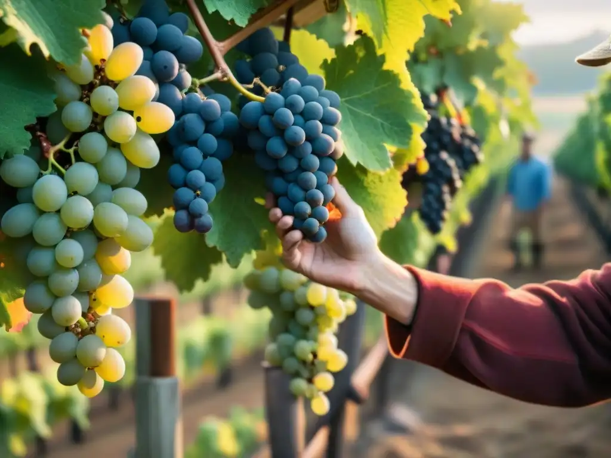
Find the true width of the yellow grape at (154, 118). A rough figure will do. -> 1 in
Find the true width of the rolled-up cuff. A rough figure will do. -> 4 in
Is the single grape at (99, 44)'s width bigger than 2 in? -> No
